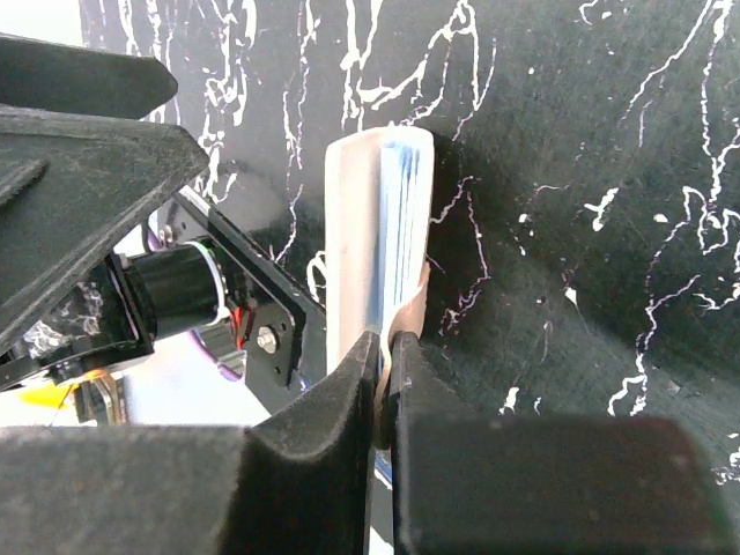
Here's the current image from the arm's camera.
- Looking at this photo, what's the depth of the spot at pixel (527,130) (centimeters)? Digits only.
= 17.9
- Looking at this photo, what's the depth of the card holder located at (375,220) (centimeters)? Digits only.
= 16.8
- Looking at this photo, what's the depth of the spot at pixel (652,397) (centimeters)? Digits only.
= 16.8
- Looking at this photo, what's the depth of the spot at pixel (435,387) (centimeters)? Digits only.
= 9.5
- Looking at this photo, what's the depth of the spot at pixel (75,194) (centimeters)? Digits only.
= 12.7
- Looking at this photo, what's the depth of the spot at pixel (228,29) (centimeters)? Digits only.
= 30.5
